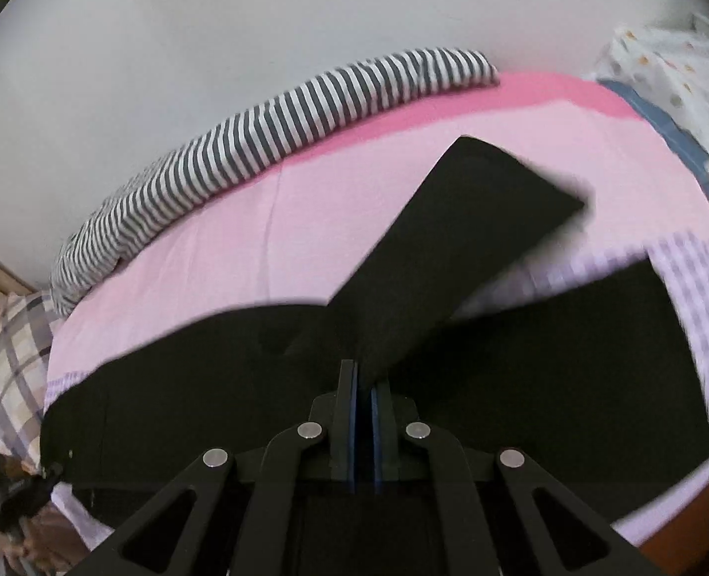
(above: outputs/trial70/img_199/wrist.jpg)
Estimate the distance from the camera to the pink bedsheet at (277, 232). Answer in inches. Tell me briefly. Maybe 12.9 inches.
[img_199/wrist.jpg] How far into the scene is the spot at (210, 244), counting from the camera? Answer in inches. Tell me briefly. Maybe 14.5 inches.
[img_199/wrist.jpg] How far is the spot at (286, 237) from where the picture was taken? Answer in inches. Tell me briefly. Roughly 12.6 inches from the viewpoint.
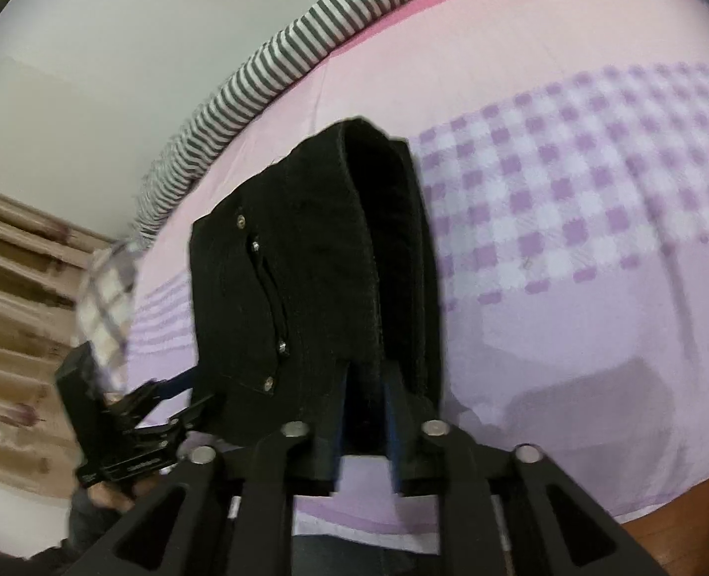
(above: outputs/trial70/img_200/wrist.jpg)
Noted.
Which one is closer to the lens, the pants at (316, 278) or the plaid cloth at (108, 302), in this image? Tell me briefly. The closer one is the pants.
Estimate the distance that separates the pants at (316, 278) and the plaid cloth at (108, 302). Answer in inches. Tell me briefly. 34.8 inches or so.
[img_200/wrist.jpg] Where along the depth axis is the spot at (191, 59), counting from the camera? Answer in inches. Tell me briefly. Looks like 16.7 inches.
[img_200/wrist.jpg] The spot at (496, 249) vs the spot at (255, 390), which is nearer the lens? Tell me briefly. Pretty sure it's the spot at (496, 249).
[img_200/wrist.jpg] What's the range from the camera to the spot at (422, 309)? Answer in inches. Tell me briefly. 5.7 inches from the camera.
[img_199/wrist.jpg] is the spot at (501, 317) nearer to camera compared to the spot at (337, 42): yes
